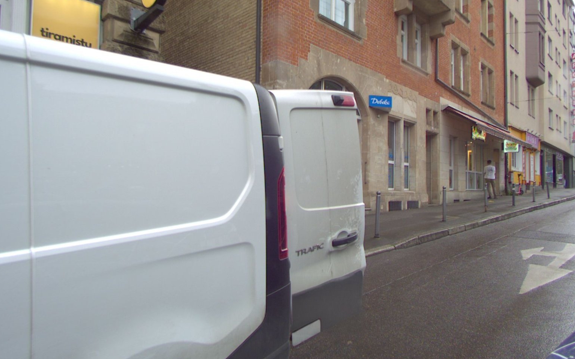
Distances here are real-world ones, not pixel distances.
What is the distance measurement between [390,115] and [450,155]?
4772 mm

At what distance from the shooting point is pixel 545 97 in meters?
28.4

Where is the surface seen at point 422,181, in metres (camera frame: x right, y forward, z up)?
(4.90, 13.97, -0.06)

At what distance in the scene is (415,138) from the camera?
45.2ft

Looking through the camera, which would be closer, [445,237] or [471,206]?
[445,237]

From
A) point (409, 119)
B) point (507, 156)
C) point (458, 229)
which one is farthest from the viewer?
point (507, 156)

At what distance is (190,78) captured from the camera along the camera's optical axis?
64.0 inches

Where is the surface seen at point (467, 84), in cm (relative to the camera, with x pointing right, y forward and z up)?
(835, 1782, 427)

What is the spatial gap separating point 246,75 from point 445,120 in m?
15.5

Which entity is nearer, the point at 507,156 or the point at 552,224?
the point at 552,224

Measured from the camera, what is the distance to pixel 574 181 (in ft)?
127

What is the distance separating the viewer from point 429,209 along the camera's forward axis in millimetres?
12553

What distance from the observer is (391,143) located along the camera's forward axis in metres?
13.2

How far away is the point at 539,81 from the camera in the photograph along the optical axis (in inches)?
1062

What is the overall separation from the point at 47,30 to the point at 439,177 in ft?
51.2

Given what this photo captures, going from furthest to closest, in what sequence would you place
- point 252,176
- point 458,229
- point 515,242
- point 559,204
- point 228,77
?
point 559,204, point 458,229, point 515,242, point 252,176, point 228,77

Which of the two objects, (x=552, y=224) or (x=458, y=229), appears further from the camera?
(x=552, y=224)

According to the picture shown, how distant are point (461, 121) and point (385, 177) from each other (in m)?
6.97

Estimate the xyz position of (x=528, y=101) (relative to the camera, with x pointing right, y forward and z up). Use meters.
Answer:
(15.90, 25.59, 5.01)

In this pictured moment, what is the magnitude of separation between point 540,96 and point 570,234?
75.7ft

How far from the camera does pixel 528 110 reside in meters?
25.7

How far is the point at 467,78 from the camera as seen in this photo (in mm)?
17829

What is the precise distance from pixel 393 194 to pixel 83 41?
11.7 meters
